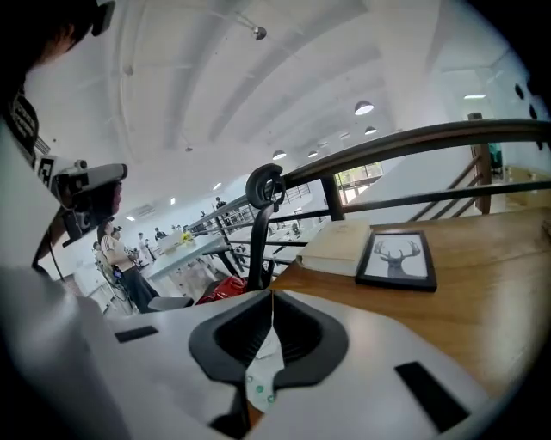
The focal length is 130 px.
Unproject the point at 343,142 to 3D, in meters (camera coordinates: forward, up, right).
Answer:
(4.752, 3.597, 2.928)

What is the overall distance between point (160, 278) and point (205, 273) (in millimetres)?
1644

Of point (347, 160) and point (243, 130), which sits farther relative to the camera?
point (243, 130)

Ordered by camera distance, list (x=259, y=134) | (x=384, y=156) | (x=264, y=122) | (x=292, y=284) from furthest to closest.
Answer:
(x=259, y=134), (x=264, y=122), (x=384, y=156), (x=292, y=284)

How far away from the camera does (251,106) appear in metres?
2.826

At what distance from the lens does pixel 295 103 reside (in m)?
3.097

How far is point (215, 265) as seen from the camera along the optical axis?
2206mm

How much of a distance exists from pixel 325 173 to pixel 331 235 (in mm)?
285

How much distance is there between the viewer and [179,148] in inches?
122.39

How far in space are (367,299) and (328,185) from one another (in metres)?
0.460

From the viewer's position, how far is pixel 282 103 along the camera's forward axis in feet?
9.941

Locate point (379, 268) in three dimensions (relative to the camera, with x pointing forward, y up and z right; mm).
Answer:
(217, -89, 210)

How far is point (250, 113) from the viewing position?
310.2cm

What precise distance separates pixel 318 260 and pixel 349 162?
1.272 ft

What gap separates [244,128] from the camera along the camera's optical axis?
366.7 centimetres

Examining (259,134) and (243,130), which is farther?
(259,134)

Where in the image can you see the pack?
(262,379)

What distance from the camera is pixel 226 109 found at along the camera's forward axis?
2.657 m
